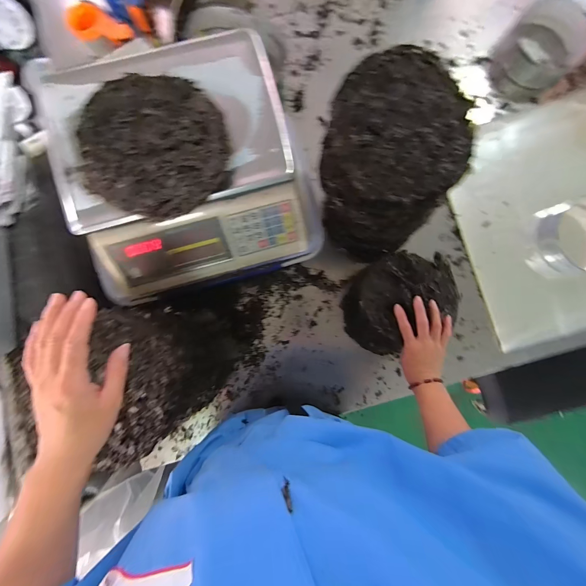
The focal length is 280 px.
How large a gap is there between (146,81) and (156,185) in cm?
13.6

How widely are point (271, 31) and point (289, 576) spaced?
0.877 m

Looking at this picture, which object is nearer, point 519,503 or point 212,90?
point 519,503

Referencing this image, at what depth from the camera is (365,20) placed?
71.2cm

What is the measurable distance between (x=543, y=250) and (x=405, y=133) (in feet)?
1.872

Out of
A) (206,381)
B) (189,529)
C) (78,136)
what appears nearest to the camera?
(189,529)

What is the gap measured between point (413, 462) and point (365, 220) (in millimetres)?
341

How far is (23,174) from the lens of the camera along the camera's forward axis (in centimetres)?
53.4

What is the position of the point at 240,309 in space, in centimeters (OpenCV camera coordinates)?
(-12.5, 4.0, 67.5)

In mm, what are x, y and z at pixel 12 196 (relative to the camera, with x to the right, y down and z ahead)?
(-514, -177, 519)

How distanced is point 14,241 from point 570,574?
2.673ft

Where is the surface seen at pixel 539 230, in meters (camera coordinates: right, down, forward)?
(0.604, -0.155, 0.696)

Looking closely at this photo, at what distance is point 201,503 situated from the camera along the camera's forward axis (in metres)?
0.216

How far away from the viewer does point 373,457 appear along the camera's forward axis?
1.001 ft

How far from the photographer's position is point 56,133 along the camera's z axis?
1.305 feet

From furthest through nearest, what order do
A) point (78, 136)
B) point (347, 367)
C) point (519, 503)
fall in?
point (347, 367) > point (78, 136) > point (519, 503)

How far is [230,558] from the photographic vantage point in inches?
7.41

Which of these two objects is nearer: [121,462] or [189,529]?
[189,529]

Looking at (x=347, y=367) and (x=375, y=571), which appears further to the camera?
(x=347, y=367)

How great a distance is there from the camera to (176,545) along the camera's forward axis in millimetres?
199

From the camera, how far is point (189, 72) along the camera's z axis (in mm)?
392

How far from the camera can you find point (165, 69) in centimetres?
39.3

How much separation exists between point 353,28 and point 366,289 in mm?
671
